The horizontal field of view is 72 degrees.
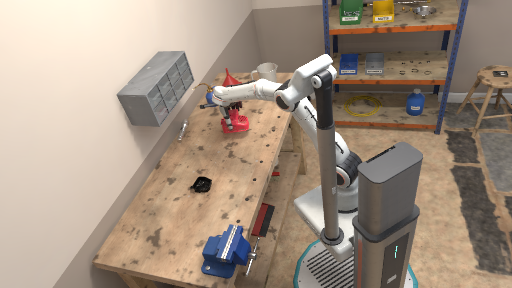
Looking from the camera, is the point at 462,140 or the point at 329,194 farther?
the point at 462,140

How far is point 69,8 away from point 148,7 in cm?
49.7

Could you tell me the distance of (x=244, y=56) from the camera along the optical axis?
3008 millimetres

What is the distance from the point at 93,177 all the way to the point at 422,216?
202.9 centimetres

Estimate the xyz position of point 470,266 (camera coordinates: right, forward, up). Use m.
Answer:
(1.253, 2.049, -0.716)

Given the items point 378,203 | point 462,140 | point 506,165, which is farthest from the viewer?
point 462,140

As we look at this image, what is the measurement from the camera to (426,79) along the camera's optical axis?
2604mm

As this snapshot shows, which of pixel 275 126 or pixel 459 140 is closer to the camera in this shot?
pixel 275 126

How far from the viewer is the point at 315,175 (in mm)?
2792

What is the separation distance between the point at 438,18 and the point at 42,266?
264.3cm

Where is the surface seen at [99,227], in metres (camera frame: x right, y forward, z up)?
(-0.685, 1.535, -0.365)

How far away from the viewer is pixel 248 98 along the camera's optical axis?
56.63 inches

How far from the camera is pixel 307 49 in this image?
3.228 metres

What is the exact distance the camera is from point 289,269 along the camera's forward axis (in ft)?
7.330

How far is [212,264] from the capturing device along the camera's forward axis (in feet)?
4.406

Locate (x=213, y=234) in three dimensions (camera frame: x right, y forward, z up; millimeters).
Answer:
(-177, 1464, -378)

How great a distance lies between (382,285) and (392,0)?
6.674 feet

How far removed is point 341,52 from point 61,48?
2423 millimetres

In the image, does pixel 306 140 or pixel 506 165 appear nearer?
pixel 506 165

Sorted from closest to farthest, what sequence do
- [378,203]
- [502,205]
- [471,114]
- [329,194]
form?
[378,203] < [329,194] < [502,205] < [471,114]

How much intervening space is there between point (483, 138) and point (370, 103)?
36.36 inches

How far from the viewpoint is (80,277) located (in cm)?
145.2

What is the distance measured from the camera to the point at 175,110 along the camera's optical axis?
6.714 feet
